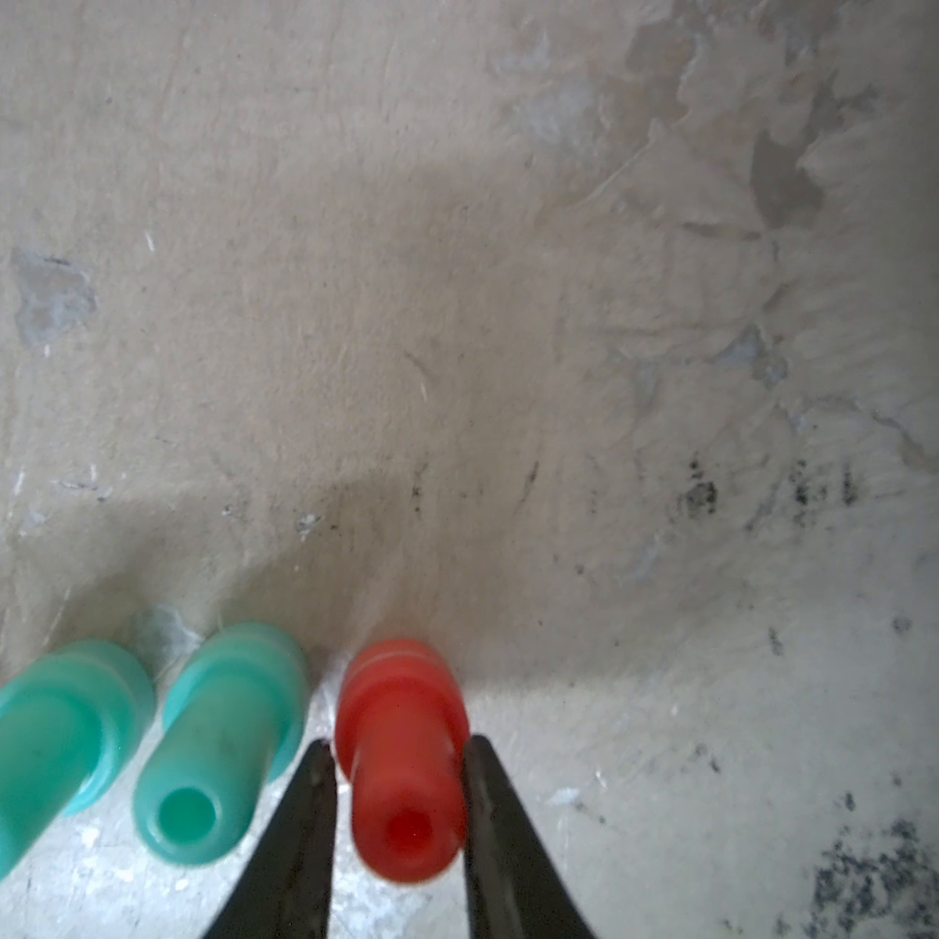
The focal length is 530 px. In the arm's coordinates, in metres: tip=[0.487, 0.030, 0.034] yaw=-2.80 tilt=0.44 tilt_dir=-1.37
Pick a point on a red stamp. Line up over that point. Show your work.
Red stamp: pixel (403, 755)
Spot straight below the gripper: (398, 768)
Gap right in the image ≈ 0.000 m
Gap up in the image ≈ 0.007 m
Image right, in the arm's axes = (cos(yaw), sin(yaw)) = (cos(-2.80), sin(-2.80)) = (-0.942, -0.335)
Image up, in the arm's axes = (-sin(yaw), cos(yaw)) = (0.335, -0.942)
Move = gap right * image right + gap up * image up = 0.000 * (-0.942, -0.335) + 0.007 * (0.335, -0.942) = (0.002, -0.007) m
Target = tip + move = (0.487, 0.030) + (0.002, -0.007) = (0.489, 0.023) m
Distance to move = sqrt(0.002^2 + (-0.007)^2) = 0.007 m
Lined up already (within 0.02 m)? 0.007 < 0.02, so yes
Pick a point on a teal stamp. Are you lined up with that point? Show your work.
Teal stamp: pixel (217, 749)
Spot straight below the gripper: (398, 768)
Gap right in the image ≈ -0.028 m
Gap up in the image ≈ 0.011 m
Image right, in the arm's axes = (cos(yaw), sin(yaw)) = (cos(-2.80), sin(-2.80)) = (-0.942, -0.335)
Image up, in the arm's axes = (-sin(yaw), cos(yaw)) = (0.335, -0.942)
Move = gap right * image right + gap up * image up = -0.028 * (-0.942, -0.335) + 0.011 * (0.335, -0.942) = (0.030, -0.001) m
Target = tip + move = (0.487, 0.030) + (0.030, -0.001) = (0.517, 0.029) m
Distance to move = sqrt(0.030^2 + (-0.001)^2) = 0.030 m
Lined up (within 0.02 m)? 0.030 >= 0.02, so no
